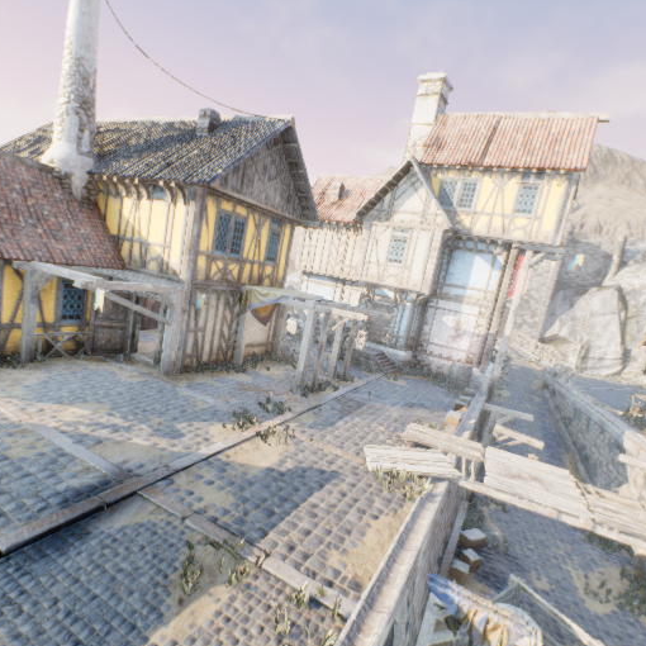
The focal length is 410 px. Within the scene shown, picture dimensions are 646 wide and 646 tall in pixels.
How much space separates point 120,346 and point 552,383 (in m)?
25.3

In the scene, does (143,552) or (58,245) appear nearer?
(143,552)

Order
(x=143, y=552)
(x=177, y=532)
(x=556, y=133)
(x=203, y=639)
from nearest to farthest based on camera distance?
(x=203, y=639) < (x=143, y=552) < (x=177, y=532) < (x=556, y=133)

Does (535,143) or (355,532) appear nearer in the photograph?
(355,532)

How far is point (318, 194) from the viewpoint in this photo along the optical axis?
24937mm

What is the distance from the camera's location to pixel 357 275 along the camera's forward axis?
70.1 feet

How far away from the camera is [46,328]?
38.9ft

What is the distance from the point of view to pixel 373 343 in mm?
20935

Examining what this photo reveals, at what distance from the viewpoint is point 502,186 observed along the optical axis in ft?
60.9

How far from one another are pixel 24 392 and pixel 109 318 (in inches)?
166

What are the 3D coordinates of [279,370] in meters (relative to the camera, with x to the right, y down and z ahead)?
(-1.75, 1.91, 15.91)

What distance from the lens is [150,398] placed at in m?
10.5

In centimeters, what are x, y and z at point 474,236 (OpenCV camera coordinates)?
(695, -396, 1924)

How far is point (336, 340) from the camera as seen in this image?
16336 millimetres

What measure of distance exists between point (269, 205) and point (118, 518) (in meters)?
11.7

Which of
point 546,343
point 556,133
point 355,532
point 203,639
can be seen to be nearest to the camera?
point 203,639

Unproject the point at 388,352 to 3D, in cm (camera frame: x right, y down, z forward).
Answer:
(324, 153, 2043)

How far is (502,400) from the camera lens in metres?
25.7

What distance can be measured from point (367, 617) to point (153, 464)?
15.1 feet

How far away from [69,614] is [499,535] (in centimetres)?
1320

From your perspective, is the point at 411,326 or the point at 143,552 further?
the point at 411,326

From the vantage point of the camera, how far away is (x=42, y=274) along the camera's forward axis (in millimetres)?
10799

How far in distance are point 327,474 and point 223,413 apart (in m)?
3.52
